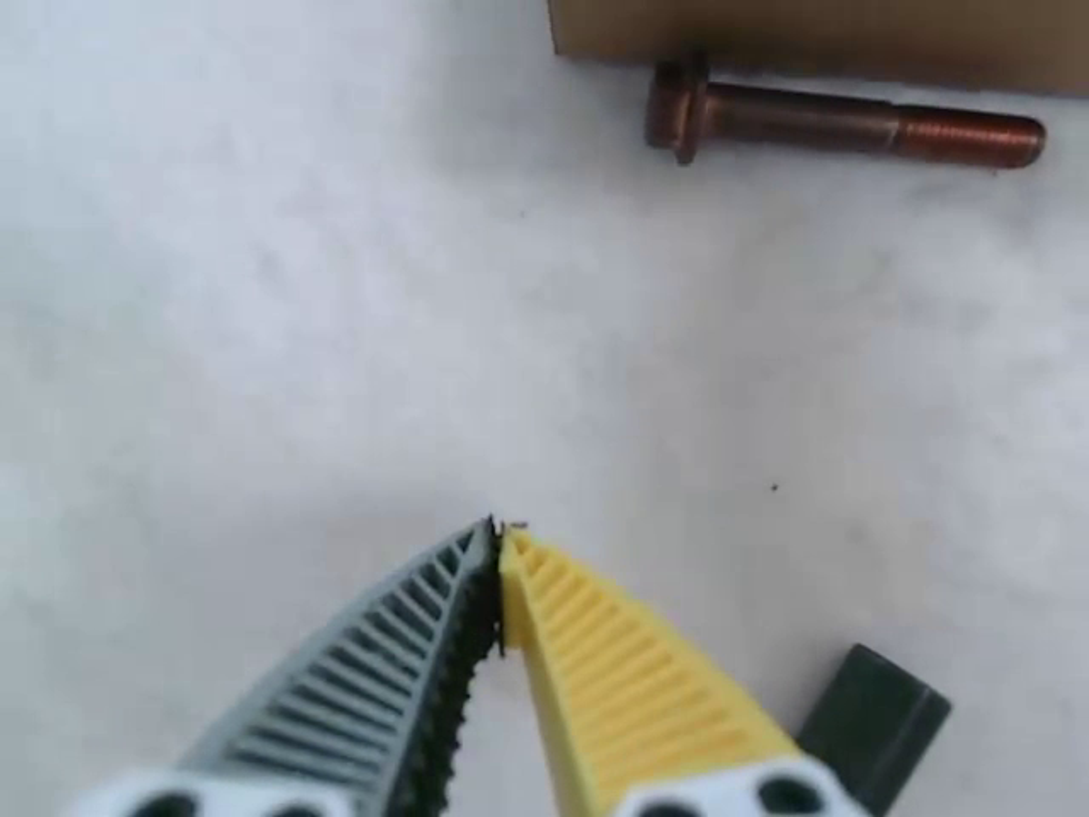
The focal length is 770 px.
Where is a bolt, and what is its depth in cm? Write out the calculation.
Pixel: (843, 125)
Edge pixels: (647, 111), (1023, 116)
Span in the image = sqrt((1023 - 647)^2 + (116 - 111)^2) = 376 px
Physical span: about 6.9 cm
Distance from the camera = focal length * physical span / span in the image = 770 * 6.9 / 376 = 14.1 cm
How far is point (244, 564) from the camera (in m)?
0.147
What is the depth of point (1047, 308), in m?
0.148
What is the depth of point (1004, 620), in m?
0.145
